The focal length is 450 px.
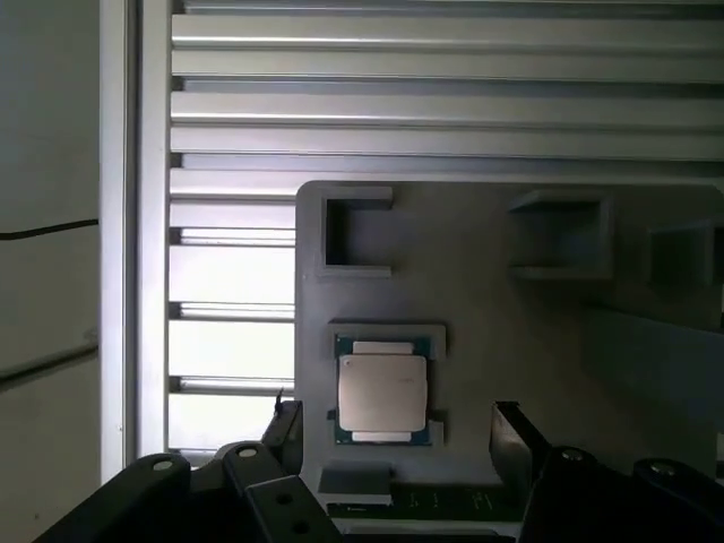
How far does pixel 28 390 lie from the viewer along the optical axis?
1094mm

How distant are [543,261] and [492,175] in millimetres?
51

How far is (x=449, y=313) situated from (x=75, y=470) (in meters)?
1.248

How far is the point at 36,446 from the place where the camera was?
110.0 cm

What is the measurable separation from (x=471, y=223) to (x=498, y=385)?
8.3 cm

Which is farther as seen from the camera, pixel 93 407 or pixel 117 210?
pixel 93 407

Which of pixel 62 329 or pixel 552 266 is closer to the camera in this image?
pixel 552 266

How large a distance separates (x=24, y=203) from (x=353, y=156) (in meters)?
1.194

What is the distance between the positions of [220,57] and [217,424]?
0.194m

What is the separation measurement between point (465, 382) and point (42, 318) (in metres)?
1.205

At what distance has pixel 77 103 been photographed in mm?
1075

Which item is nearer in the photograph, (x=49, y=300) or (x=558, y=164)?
(x=558, y=164)

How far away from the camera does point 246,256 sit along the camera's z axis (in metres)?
0.234

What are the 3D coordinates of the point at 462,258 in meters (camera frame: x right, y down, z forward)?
(0.050, -0.009, 0.225)

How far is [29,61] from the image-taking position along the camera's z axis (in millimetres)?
1074

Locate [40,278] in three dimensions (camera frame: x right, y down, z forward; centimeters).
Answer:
(-79.4, 0.4, 108.8)

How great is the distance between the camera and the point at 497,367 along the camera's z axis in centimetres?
22.7

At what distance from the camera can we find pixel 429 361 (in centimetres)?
22.3

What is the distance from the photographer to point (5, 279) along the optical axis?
3.564 feet

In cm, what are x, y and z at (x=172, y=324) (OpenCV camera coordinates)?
(-10.1, 2.5, 23.6)

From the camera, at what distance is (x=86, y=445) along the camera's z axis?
43.15 inches
